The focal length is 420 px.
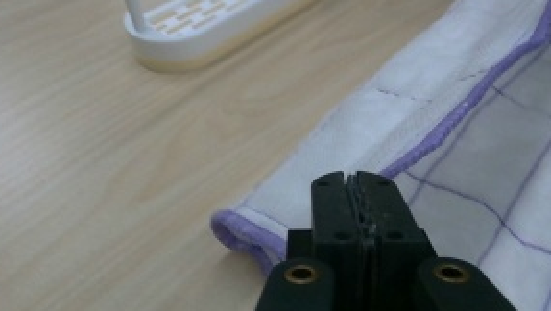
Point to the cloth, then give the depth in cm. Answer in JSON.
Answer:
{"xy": [525, 139], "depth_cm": 22.7}

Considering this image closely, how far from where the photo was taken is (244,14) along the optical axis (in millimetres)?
297

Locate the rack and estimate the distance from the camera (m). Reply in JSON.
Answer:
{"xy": [227, 12], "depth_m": 0.291}

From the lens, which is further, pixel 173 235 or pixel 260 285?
pixel 173 235

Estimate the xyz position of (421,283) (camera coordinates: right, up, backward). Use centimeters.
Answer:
(2.4, -2.1, -6.6)

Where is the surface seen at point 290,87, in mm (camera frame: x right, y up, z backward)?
(11, 44, -272)

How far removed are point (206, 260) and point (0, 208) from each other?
0.11 metres

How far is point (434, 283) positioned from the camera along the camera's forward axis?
6.5cm

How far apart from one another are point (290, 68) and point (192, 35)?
66 mm

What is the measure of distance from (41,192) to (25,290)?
2.19 inches

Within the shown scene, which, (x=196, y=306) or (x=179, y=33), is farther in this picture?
(x=179, y=33)

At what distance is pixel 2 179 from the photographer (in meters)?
0.24

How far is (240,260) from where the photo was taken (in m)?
0.19

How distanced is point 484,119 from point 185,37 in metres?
0.19

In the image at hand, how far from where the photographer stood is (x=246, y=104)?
26.4 centimetres

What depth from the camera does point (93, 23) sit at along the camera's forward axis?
0.34 metres

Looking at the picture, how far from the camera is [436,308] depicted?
5.9 cm

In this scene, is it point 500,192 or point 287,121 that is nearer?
point 500,192

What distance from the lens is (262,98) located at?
267 mm
